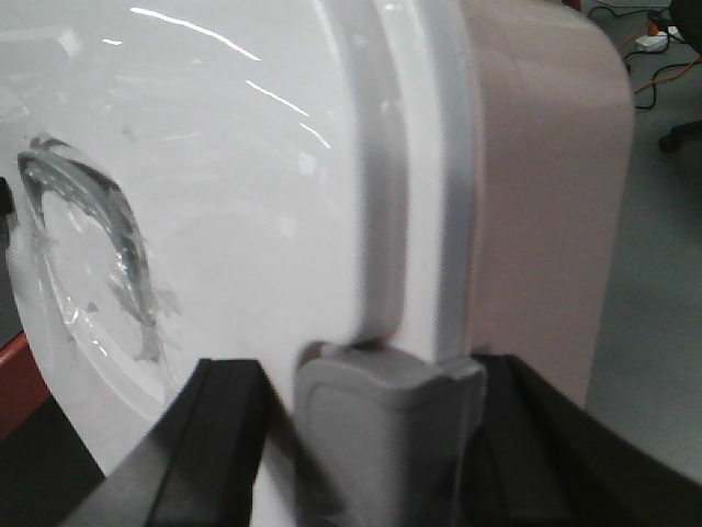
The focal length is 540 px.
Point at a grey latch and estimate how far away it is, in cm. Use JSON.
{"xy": [386, 419], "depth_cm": 8.8}
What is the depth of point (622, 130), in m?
0.135
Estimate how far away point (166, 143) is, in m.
0.133
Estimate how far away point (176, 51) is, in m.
0.120
